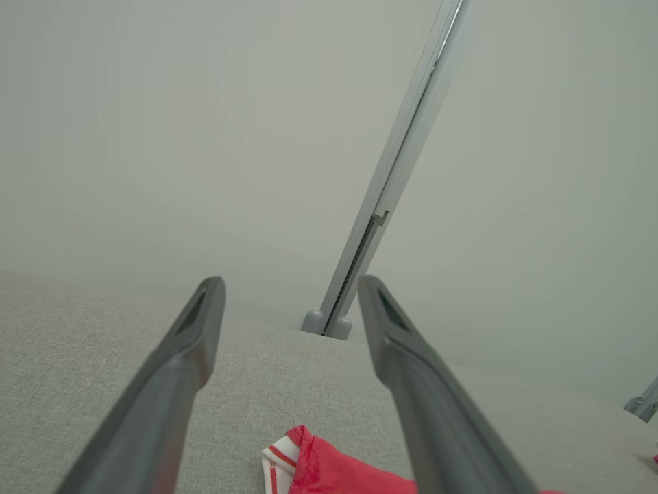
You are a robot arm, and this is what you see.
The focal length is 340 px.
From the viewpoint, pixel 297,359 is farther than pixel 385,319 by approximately 0.281 meters.
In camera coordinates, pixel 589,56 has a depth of 0.682 meters.
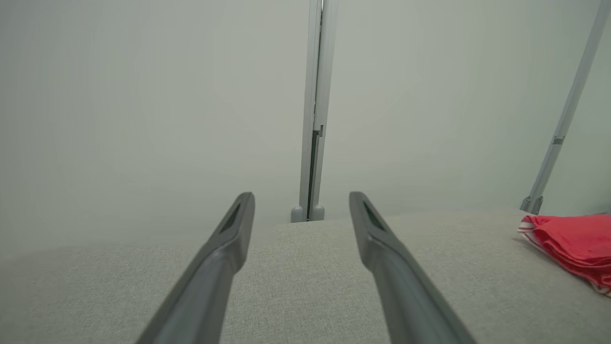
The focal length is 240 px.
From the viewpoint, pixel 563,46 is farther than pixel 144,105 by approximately 0.247 meters.
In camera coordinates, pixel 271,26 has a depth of 0.598 meters.
